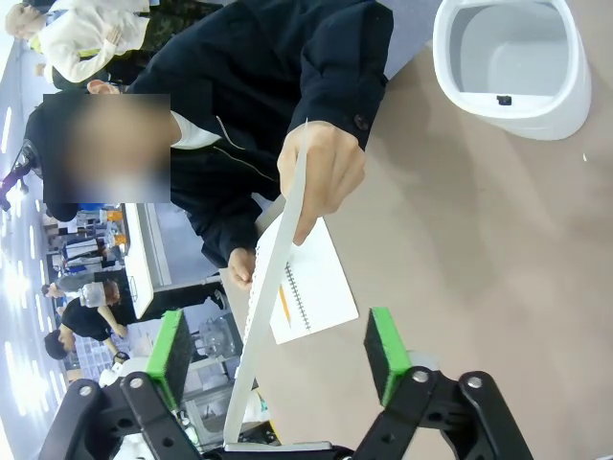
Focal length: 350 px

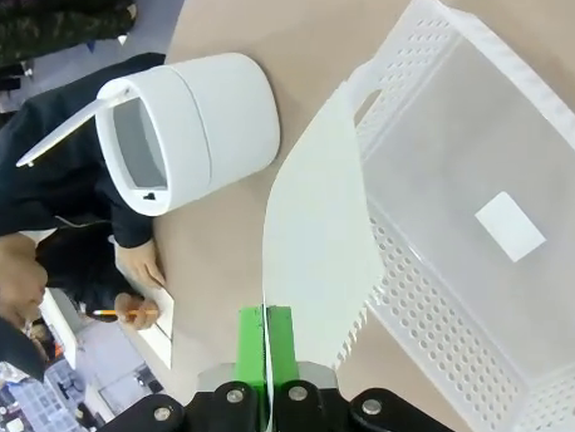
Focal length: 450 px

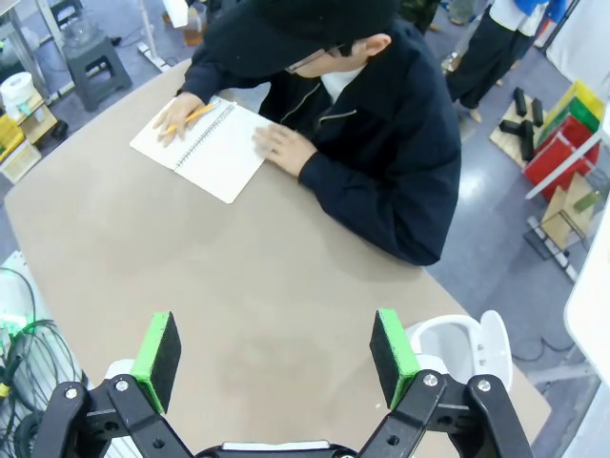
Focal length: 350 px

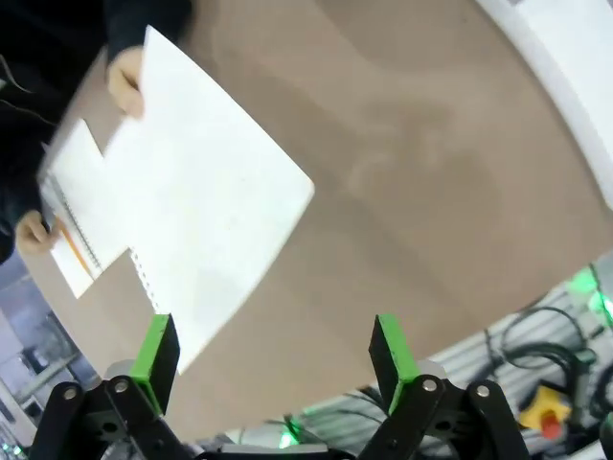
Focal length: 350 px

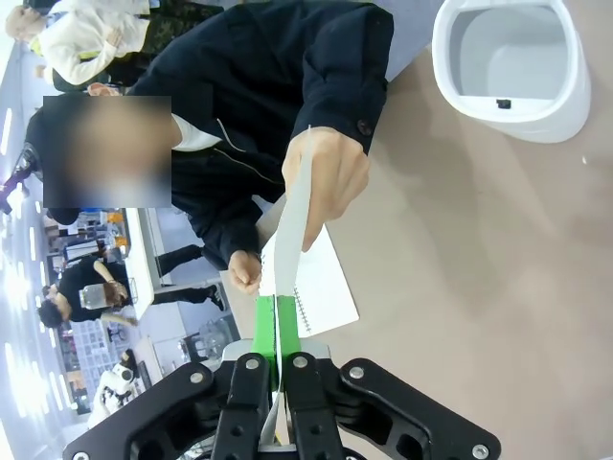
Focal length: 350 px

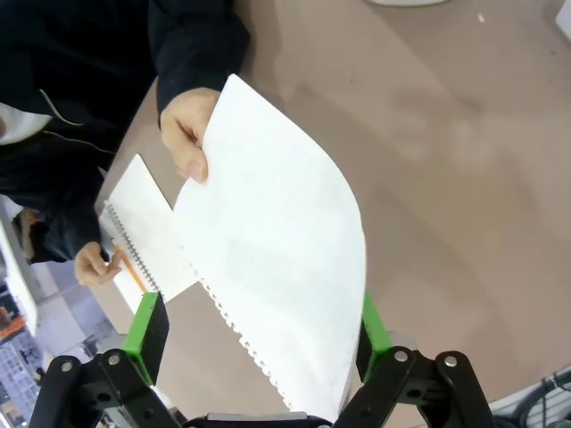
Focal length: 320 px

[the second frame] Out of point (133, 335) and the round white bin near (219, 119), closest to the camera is the round white bin near (219, 119).
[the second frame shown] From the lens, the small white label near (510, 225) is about 32.1 cm away.
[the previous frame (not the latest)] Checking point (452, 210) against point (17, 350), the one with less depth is point (452, 210).
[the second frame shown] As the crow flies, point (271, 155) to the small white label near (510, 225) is 24.5 cm.
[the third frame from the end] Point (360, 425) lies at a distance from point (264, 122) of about 60.4 cm.
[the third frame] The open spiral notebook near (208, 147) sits 68.4 cm from the camera.
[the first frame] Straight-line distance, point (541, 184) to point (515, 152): 4.8 cm.
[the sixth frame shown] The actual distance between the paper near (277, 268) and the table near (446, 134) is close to 19.6 cm.
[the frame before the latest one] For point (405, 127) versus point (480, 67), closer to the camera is point (480, 67).
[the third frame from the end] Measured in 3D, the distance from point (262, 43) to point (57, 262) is 56.5 cm.
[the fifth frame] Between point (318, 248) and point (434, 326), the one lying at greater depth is point (318, 248).
